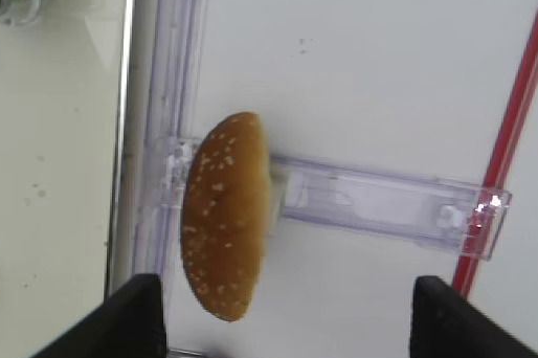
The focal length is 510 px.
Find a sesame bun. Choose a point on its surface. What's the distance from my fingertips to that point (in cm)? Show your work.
Where the fingertips would meet: at (287, 314), depth ≈ 11.9 cm
Sesame bun: at (226, 200), depth ≈ 18.7 cm
Forward = object depth - fingertip depth = 18.7 - 11.9 = 6.8 cm
Right of the fingertips ≈ -2.3 cm
Down from the fingertips ≈ -2.3 cm
Total distance = sqrt(forward^2 + right^2 + down^2) = sqrt(6.8^2 + (-2.3)^2 + (-2.3)^2) = 7.5 cm
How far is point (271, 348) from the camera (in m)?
0.295
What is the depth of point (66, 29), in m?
0.244
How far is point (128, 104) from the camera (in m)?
0.255
